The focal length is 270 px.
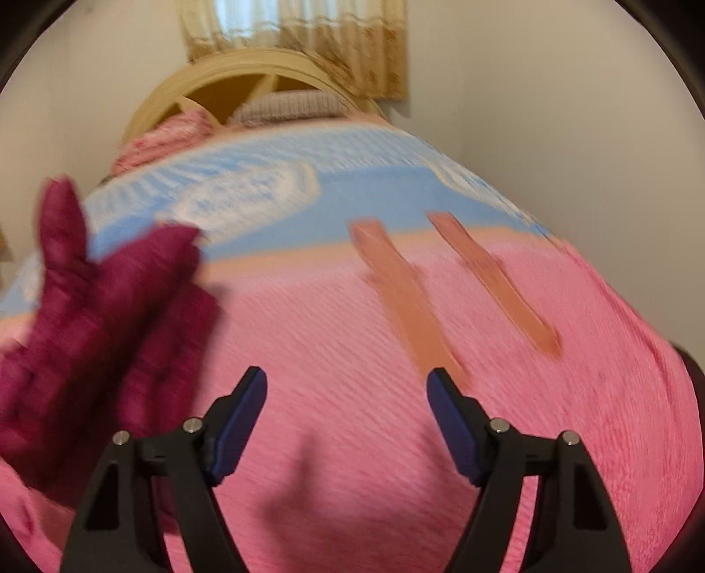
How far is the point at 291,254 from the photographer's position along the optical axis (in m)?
0.33

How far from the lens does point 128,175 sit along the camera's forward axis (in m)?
0.87

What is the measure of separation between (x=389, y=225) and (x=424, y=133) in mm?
1731

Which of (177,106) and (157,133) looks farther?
(177,106)

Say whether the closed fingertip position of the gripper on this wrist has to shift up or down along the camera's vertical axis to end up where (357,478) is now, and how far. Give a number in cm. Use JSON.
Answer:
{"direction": "down", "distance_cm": 7.8}

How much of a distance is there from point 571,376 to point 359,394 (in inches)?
8.09

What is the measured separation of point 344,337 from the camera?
23.2 centimetres

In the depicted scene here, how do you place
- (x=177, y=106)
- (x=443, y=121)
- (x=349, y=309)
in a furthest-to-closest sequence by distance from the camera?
(x=443, y=121) > (x=177, y=106) > (x=349, y=309)

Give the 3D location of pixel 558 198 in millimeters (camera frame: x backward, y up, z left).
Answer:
(-893, 472, -986)

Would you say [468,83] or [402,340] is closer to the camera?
[402,340]

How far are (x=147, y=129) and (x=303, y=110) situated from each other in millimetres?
1152

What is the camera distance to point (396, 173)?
52.9cm

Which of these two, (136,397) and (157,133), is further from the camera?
(157,133)

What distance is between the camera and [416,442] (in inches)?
6.41

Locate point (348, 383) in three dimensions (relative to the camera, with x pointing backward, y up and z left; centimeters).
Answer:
(-20.0, -6.4, -0.3)

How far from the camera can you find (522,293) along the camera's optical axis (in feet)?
0.86

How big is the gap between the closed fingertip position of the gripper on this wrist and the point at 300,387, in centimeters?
8.3

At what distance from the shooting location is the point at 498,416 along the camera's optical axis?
169 millimetres

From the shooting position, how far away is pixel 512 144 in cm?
108.7

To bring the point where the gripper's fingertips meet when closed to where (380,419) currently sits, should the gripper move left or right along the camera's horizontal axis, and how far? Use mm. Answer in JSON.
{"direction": "right", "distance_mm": 23}

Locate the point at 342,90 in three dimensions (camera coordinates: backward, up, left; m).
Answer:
(-1.305, 1.309, 0.017)

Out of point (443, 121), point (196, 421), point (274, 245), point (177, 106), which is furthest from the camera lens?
point (443, 121)

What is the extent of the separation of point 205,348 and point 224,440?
18.4 centimetres

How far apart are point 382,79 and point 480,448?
6.188 feet

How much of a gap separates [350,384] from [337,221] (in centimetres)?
25.4

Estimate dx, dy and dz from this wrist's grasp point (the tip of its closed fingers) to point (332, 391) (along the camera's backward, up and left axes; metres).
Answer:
(-0.066, -0.032, 0.011)

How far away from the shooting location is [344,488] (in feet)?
0.47
